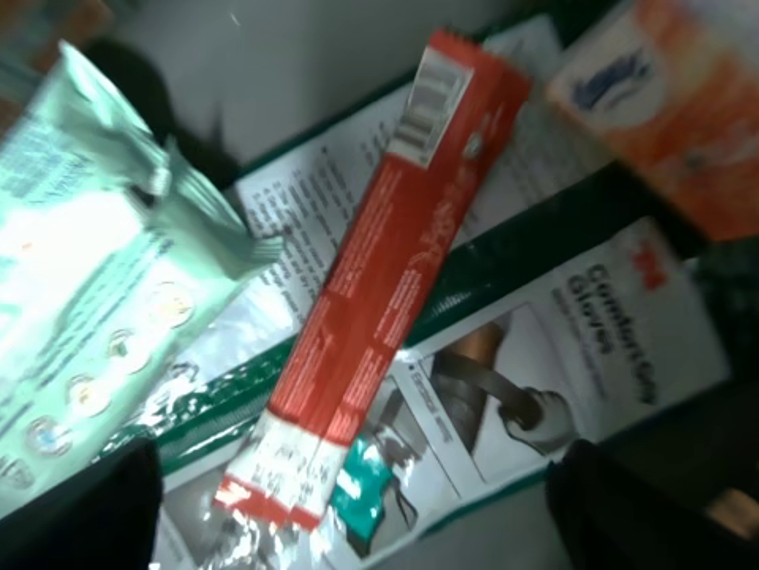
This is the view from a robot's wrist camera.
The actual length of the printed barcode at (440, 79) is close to 3.1 cm.
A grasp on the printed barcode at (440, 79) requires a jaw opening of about 1.3 cm.
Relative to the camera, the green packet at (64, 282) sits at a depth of 14.0 cm.
